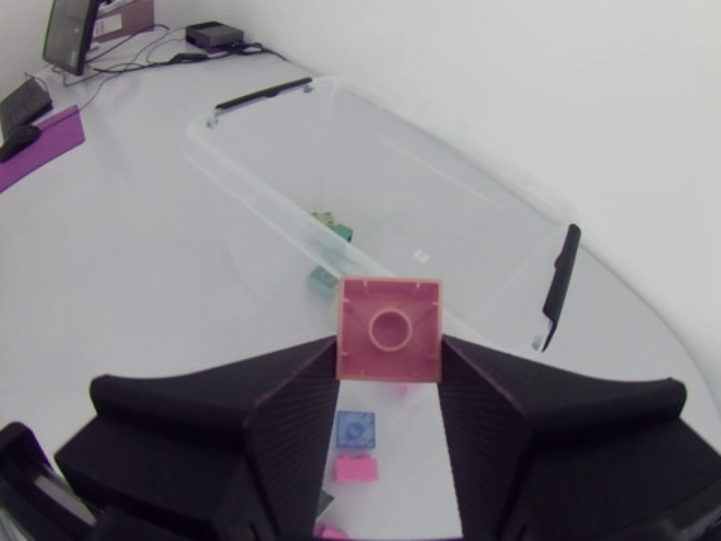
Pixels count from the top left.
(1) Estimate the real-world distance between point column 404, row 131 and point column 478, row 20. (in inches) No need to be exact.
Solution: 14
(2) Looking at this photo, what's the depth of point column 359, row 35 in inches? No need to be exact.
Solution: 24
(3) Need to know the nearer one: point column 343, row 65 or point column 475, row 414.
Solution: point column 475, row 414
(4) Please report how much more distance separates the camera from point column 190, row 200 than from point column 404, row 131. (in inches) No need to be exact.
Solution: 4
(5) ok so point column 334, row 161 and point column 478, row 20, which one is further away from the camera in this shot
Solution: point column 478, row 20
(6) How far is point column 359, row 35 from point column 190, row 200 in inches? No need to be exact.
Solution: 20
